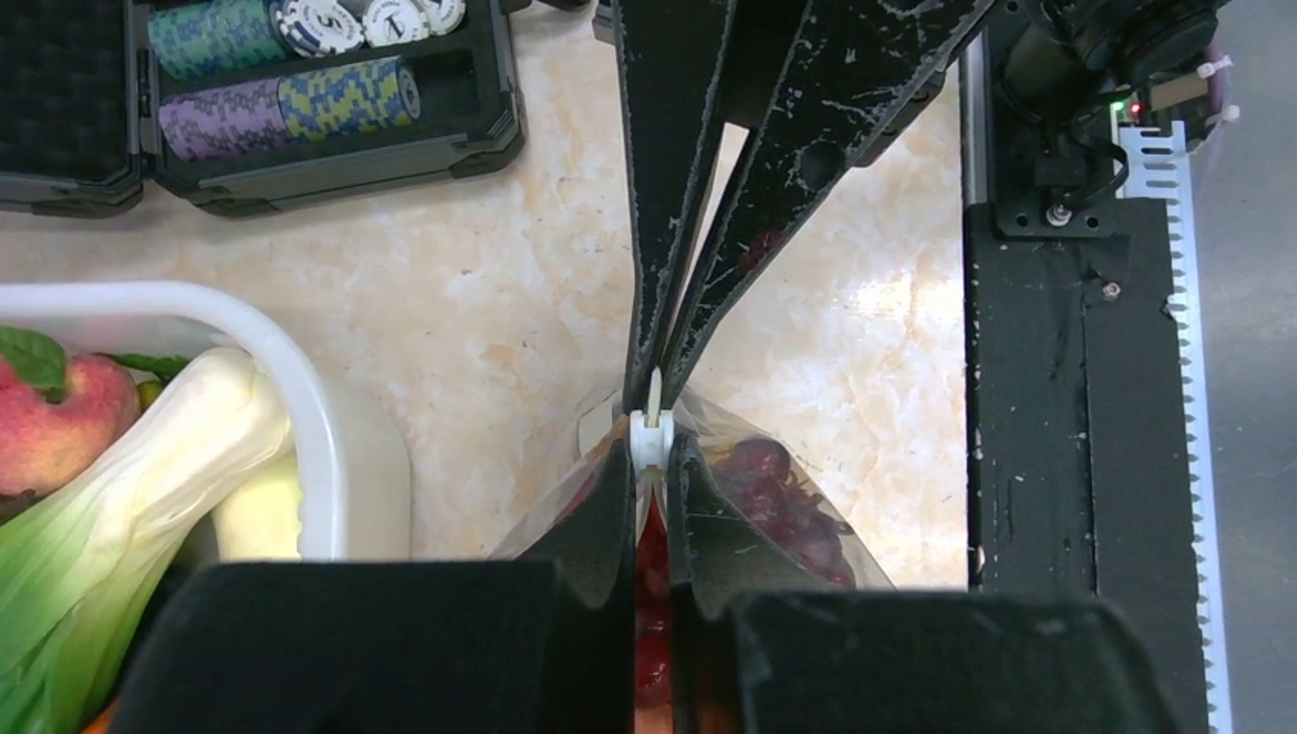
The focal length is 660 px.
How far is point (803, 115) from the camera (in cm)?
10.5
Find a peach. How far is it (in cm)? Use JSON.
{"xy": [55, 436], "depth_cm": 29.1}
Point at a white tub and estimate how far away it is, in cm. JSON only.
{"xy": [164, 317], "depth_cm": 27.0}
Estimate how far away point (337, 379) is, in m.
0.367
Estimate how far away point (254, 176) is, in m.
0.373
